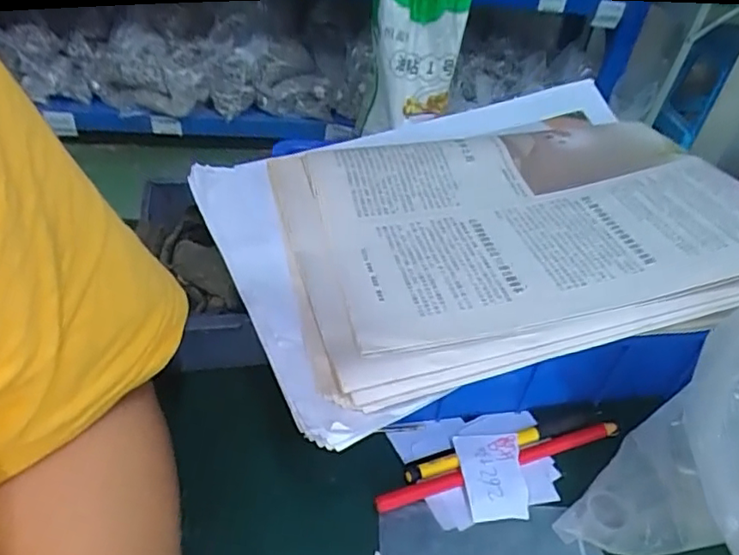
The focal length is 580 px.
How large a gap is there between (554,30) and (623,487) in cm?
117.6

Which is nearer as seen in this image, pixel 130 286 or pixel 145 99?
pixel 130 286

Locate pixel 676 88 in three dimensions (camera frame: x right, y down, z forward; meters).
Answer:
(0.770, -0.474, 1.415)

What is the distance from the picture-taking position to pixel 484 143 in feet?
1.404

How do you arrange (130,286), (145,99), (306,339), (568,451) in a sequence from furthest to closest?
(145,99) > (568,451) > (306,339) > (130,286)

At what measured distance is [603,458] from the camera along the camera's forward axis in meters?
0.348

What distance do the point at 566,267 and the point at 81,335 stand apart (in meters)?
0.232

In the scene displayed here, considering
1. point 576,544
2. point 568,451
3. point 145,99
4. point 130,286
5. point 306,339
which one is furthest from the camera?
point 145,99

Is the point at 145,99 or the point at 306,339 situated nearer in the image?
the point at 306,339

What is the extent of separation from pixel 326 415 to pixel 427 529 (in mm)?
111

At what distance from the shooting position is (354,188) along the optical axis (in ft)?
1.285

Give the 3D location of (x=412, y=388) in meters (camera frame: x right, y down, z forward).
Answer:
(0.019, 0.049, 0.255)

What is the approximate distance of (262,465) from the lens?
324 millimetres

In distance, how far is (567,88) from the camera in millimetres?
466

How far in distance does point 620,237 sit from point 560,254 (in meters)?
0.036

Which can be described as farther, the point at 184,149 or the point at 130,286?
the point at 184,149

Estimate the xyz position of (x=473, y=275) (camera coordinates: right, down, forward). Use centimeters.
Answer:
(5.7, -0.1, 31.4)

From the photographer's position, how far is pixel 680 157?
0.370 metres

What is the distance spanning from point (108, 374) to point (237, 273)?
0.101 m

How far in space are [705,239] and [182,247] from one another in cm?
30.6

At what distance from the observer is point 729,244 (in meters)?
0.299

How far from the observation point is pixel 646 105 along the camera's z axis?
1414 mm

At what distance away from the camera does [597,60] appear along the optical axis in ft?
5.131
